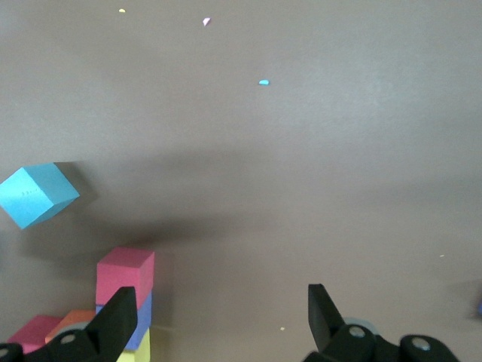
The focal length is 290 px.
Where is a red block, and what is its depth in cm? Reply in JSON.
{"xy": [128, 267], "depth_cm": 37.8}
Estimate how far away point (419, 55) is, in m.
0.373
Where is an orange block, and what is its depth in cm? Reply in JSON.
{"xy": [77, 317], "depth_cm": 44.5}
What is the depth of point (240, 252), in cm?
43.1
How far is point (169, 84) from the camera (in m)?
0.393
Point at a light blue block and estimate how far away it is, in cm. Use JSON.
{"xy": [38, 191], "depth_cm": 36.5}
